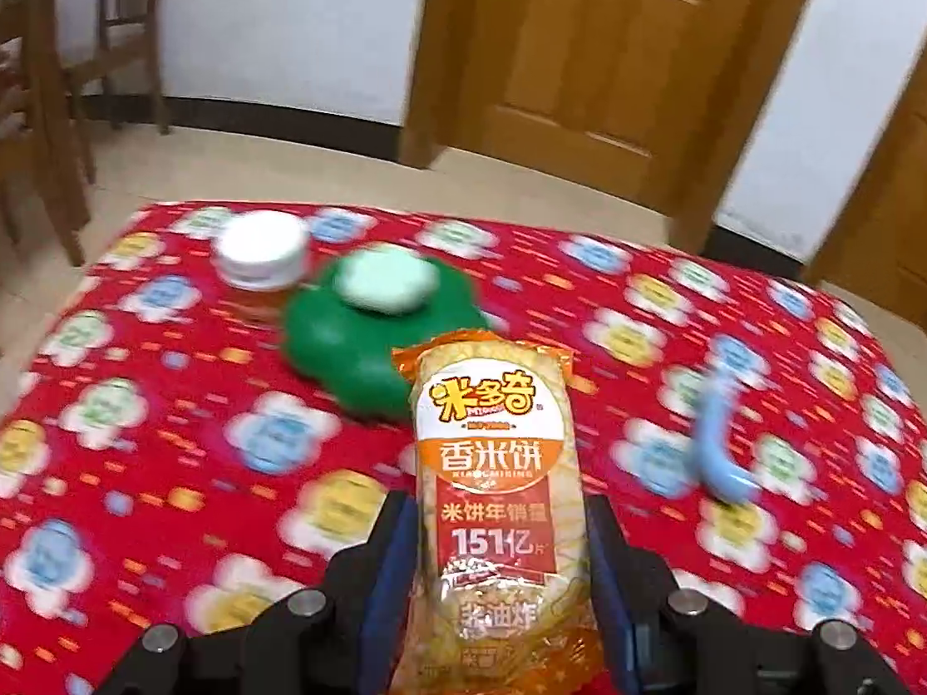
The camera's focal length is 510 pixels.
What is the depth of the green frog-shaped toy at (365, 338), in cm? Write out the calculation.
Actual span: about 7.3 cm
Edge pixels: (322, 386), (438, 259)
Span in the image = sqrt((438 - 322)^2 + (386 - 259)^2) = 172 px
Distance from the camera = focal length * actual span / span in the image = 510 * 7.3 / 172 = 21.6 cm
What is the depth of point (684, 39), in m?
1.21
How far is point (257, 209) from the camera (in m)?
0.29
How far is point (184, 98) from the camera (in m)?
1.42
